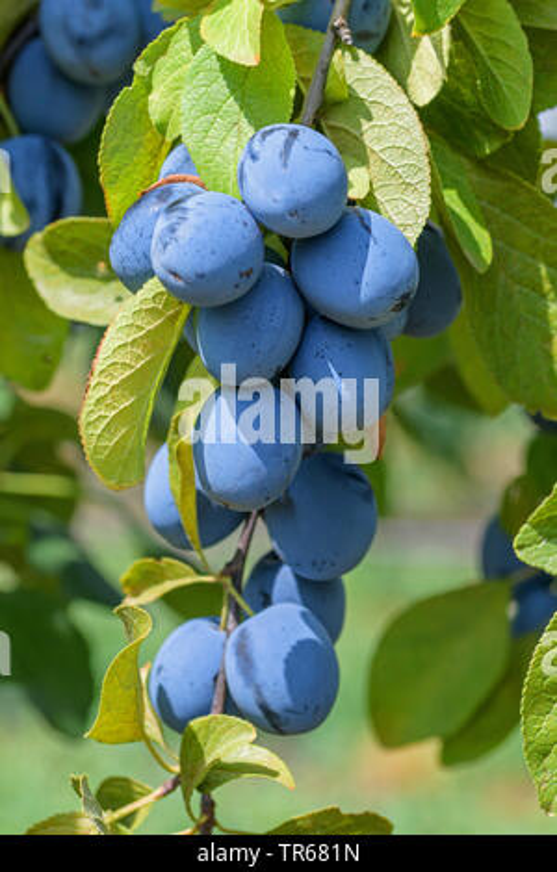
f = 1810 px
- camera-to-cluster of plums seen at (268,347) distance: 512 mm
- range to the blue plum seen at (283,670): 565 mm
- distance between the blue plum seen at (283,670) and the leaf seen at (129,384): 106 mm
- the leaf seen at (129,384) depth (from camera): 528 mm
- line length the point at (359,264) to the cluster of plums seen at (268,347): 35 mm
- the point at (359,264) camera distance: 505 mm
